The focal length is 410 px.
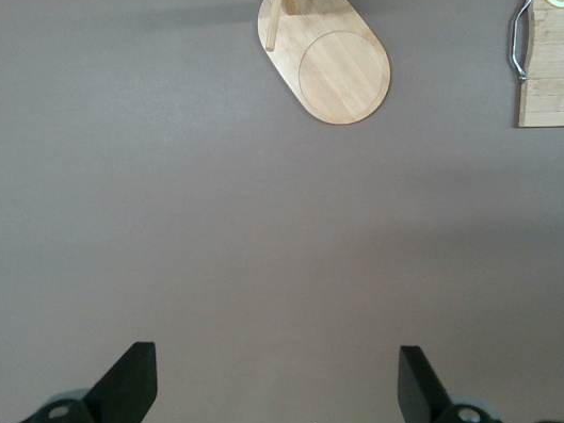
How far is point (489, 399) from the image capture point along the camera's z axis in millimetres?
660

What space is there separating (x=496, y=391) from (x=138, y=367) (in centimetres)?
69.9

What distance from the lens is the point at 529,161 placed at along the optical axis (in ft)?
1.920

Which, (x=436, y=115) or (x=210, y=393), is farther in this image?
(x=210, y=393)

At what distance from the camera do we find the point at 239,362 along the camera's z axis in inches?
27.10

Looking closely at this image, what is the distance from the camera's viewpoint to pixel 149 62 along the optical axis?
61.0cm

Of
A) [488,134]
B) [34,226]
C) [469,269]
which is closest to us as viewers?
[488,134]

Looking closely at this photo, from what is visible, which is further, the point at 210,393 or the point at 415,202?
the point at 210,393

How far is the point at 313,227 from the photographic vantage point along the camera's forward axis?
0.633 m

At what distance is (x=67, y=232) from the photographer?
2.200ft

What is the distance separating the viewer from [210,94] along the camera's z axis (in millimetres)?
610

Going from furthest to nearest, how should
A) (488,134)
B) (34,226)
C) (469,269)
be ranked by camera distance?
(34,226)
(469,269)
(488,134)

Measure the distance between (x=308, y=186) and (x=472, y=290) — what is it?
304 millimetres

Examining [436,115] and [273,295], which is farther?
[273,295]

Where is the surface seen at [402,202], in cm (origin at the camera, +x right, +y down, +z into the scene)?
(18.2, -1.3, 61.4)

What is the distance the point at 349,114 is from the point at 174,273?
36.7 cm

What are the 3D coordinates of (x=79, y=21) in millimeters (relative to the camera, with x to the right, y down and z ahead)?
(-291, -274, 608)

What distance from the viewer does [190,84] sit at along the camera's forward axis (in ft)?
2.002

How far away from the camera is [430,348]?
0.653 metres

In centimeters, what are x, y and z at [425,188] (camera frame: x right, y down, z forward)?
(21.5, -3.5, 60.7)

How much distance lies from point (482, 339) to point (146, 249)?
554 millimetres

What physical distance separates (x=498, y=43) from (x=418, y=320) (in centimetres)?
42.7

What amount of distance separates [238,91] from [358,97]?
0.175m
